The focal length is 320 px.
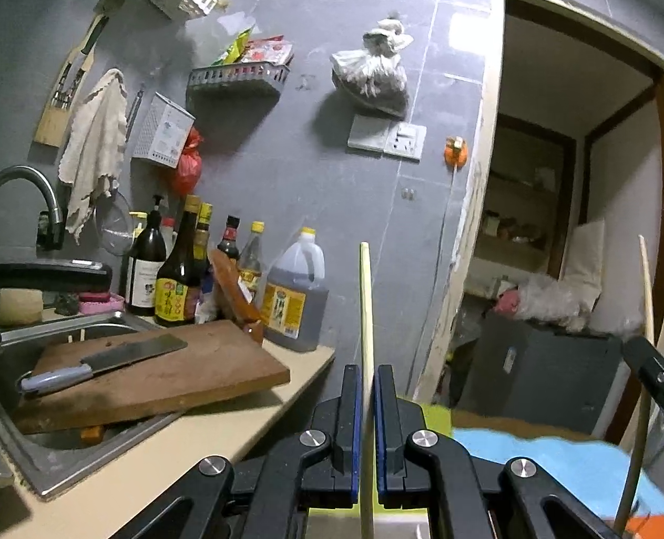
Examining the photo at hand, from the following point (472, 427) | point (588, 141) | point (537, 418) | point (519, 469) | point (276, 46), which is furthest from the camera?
point (588, 141)

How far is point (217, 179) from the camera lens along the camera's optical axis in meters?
0.803

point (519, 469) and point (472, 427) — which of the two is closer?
point (519, 469)

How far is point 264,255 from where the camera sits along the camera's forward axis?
0.771 meters

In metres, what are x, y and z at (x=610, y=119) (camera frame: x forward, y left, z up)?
(1.150, -1.514, 0.896)

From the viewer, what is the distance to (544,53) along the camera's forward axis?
1.168 m

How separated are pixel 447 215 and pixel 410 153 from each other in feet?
0.535

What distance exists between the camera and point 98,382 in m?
0.309

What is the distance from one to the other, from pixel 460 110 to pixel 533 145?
156.4 centimetres

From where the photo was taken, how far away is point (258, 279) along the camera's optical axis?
75.8 centimetres

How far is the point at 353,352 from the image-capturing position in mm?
723

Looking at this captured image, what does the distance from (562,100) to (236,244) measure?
2.112 m

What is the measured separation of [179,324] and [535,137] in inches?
88.79

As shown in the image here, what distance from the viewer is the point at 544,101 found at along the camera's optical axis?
155.9 cm

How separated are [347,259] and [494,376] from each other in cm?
87.5

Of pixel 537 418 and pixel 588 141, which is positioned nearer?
pixel 537 418

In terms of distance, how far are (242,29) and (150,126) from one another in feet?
1.651

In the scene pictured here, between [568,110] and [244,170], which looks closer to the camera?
[244,170]

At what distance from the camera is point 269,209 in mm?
768

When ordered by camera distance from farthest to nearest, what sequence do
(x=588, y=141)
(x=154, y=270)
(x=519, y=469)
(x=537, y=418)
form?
(x=588, y=141) → (x=537, y=418) → (x=154, y=270) → (x=519, y=469)

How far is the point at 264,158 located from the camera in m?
0.773

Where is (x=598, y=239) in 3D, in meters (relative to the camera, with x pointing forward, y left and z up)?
(1.210, -1.322, 0.181)

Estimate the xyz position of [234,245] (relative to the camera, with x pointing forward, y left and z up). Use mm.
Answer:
(753, 235, 59)
